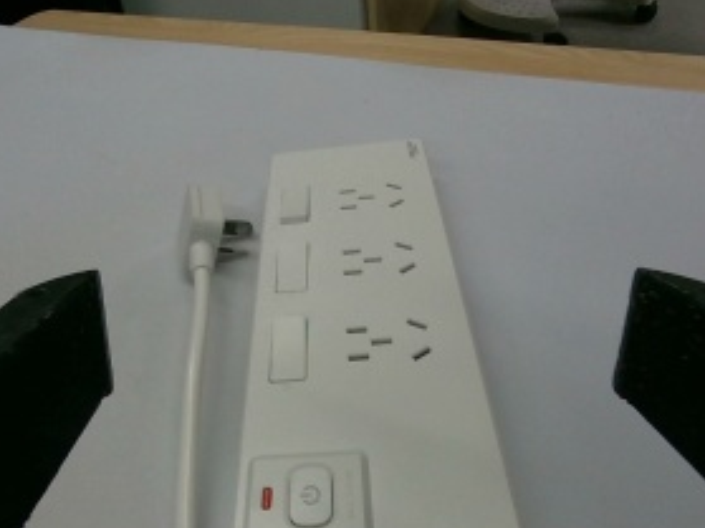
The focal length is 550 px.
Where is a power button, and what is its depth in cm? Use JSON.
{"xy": [309, 498], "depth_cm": 16.6}
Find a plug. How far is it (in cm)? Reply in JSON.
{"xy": [210, 231], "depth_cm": 26.4}
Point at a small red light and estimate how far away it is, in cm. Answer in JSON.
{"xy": [264, 498], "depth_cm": 16.9}
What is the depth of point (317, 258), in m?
0.245
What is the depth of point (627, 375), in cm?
9.2
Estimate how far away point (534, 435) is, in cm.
20.0
